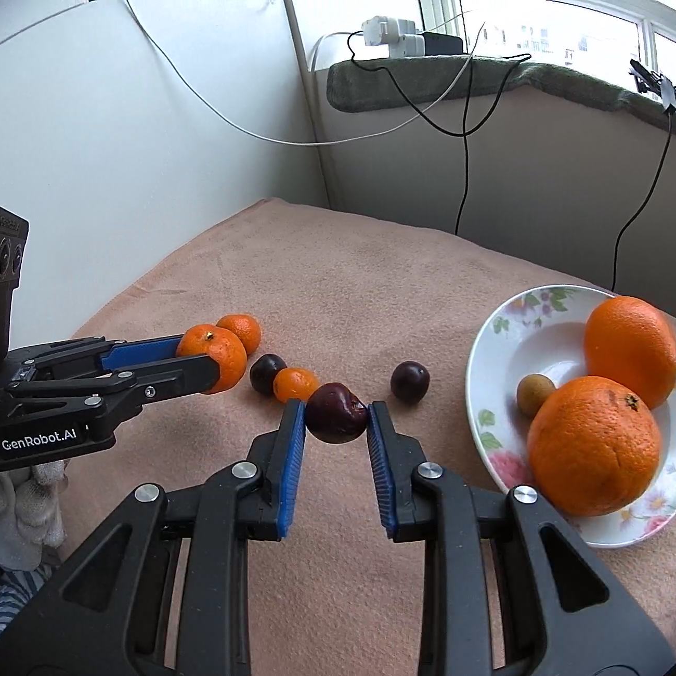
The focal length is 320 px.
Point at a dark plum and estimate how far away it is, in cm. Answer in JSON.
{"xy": [334, 414], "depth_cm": 11.1}
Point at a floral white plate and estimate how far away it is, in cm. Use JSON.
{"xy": [536, 332], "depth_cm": 18.5}
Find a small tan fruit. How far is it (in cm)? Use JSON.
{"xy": [533, 388], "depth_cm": 14.9}
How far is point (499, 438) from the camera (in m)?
0.14
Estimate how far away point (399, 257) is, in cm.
29.3
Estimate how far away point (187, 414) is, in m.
0.21
